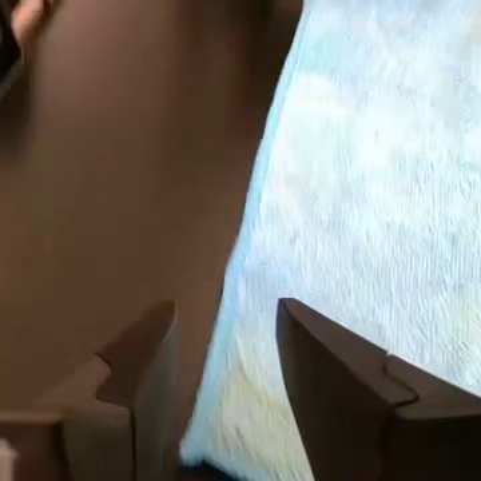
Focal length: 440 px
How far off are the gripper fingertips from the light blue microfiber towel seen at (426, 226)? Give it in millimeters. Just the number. 118
